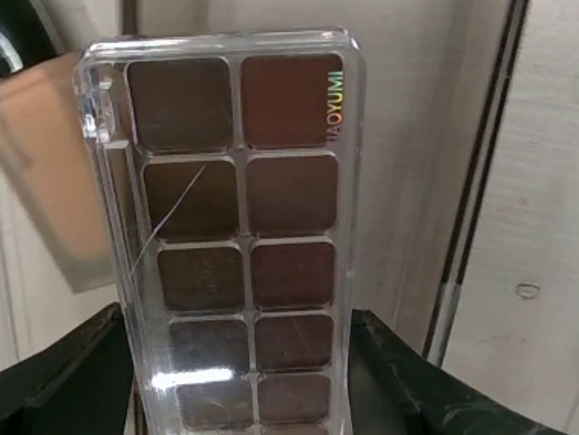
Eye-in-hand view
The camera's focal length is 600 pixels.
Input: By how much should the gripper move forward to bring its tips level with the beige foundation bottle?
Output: Around 0.050 metres.
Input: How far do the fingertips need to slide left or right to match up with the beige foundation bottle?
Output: 0.062 metres left.
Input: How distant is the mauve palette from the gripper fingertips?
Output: Around 0.022 metres.
